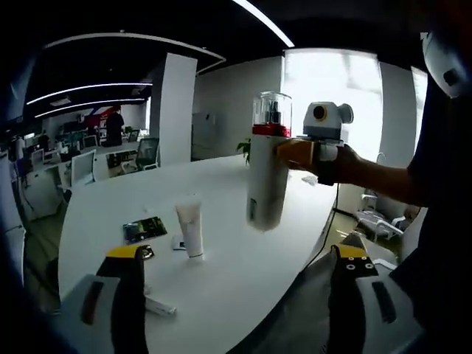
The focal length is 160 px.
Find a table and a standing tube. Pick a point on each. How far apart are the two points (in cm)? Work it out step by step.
Table: pixel (243, 273), depth ≈ 34.9 cm
Standing tube: pixel (191, 228), depth ≈ 32.3 cm
Difference in the image plane ≈ 17.9 cm
Depth difference = 34.9 - 32.3 = 2.6 cm
Distance = sqrt(difference in the image plane^2 + depth difference^2) = sqrt(17.9^2 + 2.6^2) = 18.1 cm
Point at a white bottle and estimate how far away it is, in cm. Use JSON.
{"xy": [268, 177], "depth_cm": 16.6}
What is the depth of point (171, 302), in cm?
23.7
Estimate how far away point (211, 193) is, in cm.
79.0
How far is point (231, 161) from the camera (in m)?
1.502
